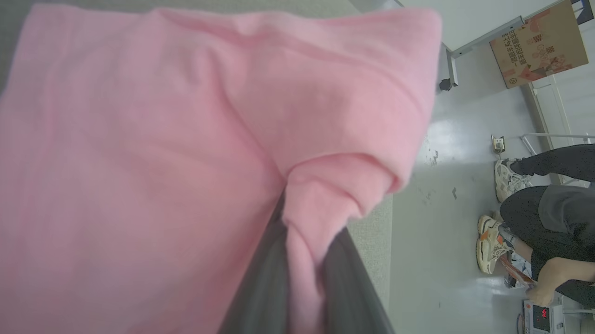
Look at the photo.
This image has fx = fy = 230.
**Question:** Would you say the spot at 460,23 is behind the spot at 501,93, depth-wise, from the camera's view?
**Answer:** no

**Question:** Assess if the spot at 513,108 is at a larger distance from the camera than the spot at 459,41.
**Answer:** yes

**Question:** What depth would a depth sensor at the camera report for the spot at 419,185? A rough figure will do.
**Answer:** 0.9m

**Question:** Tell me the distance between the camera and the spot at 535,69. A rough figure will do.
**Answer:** 1.5m

